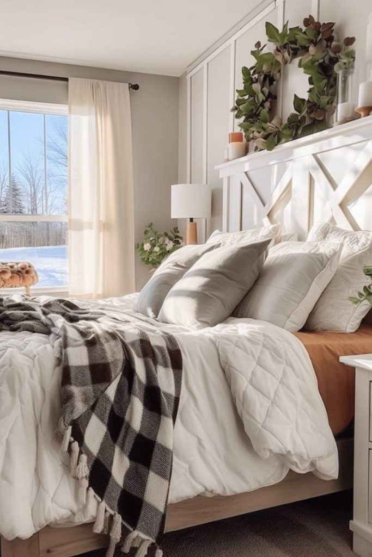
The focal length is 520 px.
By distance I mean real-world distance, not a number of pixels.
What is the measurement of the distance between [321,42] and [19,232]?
3100 mm

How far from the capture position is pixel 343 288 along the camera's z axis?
2.06m

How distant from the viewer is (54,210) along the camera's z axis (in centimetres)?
483

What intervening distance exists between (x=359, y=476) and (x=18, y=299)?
1.74 metres

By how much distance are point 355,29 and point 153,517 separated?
8.14ft

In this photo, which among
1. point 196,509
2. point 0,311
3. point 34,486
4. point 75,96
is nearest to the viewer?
point 34,486

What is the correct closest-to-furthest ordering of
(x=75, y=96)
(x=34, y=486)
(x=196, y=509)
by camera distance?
(x=34, y=486)
(x=196, y=509)
(x=75, y=96)

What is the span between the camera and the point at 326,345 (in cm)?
182

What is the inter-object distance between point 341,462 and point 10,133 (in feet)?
13.4

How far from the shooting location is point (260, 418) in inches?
60.6

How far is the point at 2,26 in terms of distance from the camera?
12.7 ft

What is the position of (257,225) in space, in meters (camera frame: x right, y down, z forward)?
(0.47, -0.35, 3.37)

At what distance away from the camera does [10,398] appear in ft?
4.49

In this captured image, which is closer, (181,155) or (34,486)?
(34,486)

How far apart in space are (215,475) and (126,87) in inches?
159

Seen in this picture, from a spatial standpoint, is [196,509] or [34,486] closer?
[34,486]

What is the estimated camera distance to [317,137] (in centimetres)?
267

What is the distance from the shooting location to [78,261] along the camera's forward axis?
15.3 ft

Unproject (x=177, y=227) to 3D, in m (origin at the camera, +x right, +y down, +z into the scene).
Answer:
(-0.09, -0.51, 5.07)

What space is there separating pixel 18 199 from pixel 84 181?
2.09 ft

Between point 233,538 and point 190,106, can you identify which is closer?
point 233,538

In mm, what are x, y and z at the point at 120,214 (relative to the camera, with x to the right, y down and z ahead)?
(-610, -598, 4773)

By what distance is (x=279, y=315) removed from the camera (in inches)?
78.0
